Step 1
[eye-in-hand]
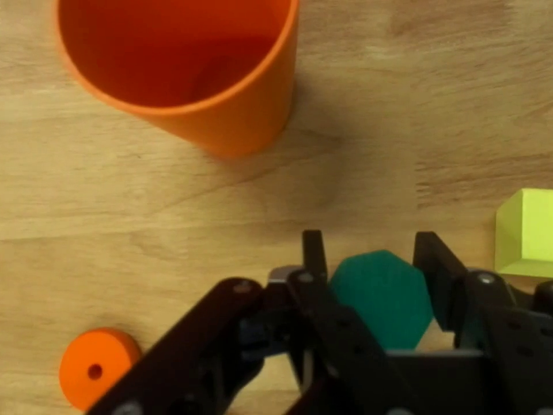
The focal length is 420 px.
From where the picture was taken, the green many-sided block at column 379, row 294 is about 141 mm away.
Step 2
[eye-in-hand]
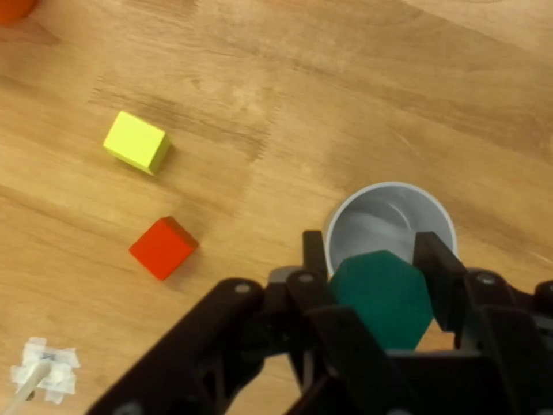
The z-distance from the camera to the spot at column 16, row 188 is 322 mm.
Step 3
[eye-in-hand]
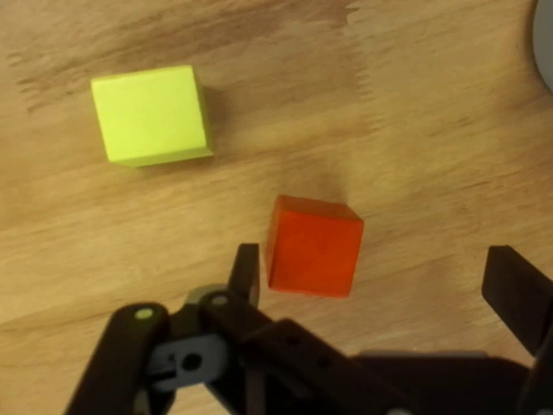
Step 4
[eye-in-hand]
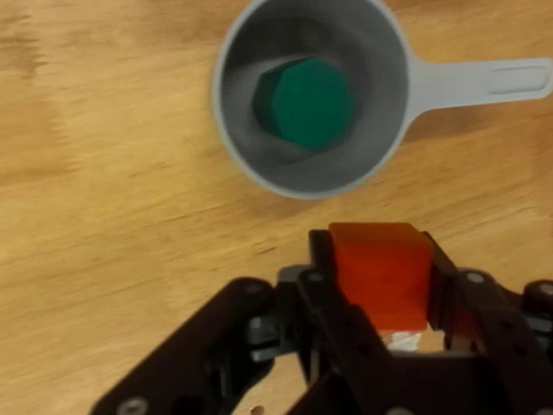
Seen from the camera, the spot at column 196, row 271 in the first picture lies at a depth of 202 mm.
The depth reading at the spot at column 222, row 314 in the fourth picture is 107 mm.
